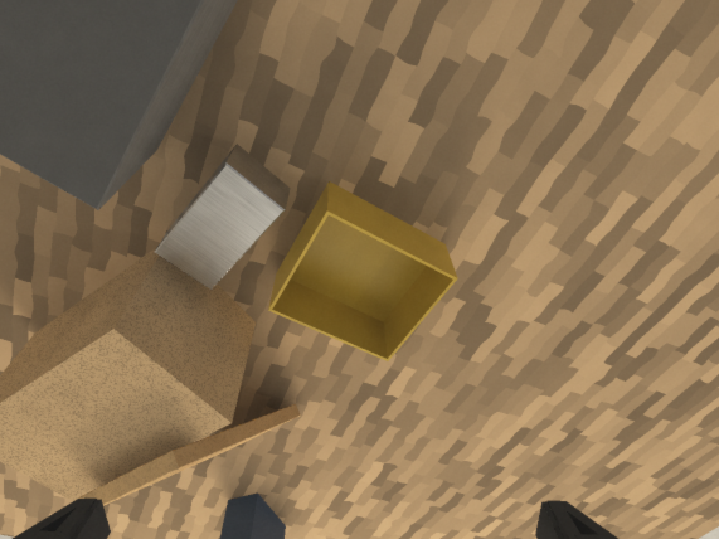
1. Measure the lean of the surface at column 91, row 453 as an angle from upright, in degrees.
90°
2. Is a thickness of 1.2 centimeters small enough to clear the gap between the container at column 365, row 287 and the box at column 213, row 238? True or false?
true
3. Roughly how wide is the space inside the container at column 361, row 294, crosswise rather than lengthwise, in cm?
6.9 centimeters
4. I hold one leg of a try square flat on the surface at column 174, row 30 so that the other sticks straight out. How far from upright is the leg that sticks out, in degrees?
0°
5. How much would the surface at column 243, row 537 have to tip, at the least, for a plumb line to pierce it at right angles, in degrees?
89°
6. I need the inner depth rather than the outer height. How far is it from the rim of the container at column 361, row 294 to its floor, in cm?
3.8 centimeters
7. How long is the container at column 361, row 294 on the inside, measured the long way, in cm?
8.0 centimeters
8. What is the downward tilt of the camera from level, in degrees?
58°
